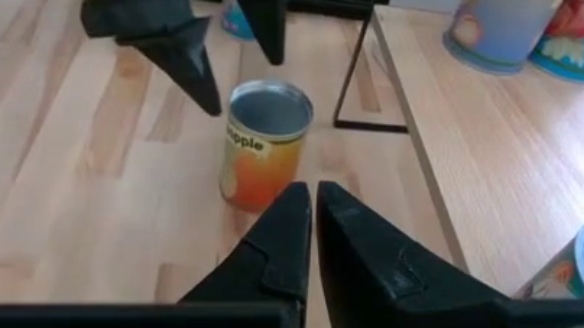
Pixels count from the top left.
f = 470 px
Looking at the point at (158, 145) and the point at (323, 25), the one further back is the point at (323, 25).
A straight line from the point at (158, 145) to the point at (493, 164) would be 30 centimeters long.
From the point at (258, 265) to the point at (237, 240) it is 33 centimeters.
From the viewpoint of this photo, the point at (493, 164) is 30 centimeters away.
